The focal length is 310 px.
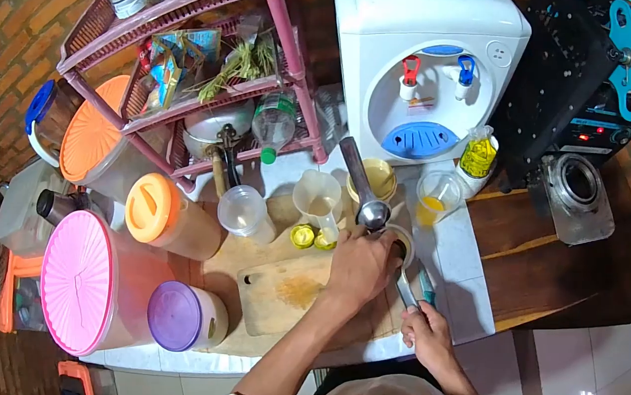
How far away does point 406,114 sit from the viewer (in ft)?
2.02

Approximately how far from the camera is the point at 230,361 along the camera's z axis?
602mm

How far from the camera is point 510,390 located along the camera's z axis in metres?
1.03

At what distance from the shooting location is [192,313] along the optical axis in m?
0.52

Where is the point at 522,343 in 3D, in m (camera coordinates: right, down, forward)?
(0.982, 0.715, 1.114)

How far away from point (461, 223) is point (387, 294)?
0.23 metres

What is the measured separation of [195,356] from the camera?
61.7 centimetres

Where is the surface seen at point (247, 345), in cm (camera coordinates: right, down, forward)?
(-16.0, 31.7, 60.7)

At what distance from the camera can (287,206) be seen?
722 mm

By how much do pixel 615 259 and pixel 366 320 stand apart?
2.133 feet

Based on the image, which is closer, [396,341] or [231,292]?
[396,341]

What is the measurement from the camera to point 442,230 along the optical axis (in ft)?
2.10

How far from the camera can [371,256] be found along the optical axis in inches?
16.55

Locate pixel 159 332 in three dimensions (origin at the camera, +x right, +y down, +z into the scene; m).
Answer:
(-0.323, 0.256, 0.510)

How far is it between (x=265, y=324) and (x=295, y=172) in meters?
0.37

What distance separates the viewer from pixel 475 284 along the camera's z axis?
0.58 metres

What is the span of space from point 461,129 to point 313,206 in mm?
382

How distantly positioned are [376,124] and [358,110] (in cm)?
6.2

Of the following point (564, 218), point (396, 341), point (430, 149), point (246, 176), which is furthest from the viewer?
point (246, 176)

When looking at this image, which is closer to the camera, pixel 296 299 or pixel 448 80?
pixel 448 80

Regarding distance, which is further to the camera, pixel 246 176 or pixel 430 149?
pixel 246 176

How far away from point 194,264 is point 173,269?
69 millimetres

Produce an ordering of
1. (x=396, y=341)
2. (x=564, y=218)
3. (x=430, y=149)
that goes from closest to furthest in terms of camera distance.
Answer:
(x=564, y=218) < (x=396, y=341) < (x=430, y=149)
